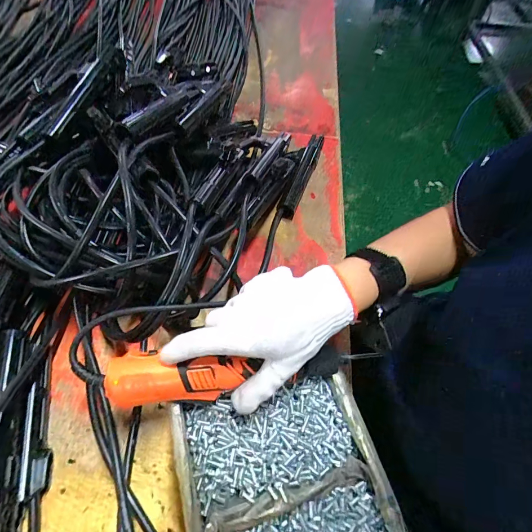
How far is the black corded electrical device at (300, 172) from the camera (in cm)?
58.7
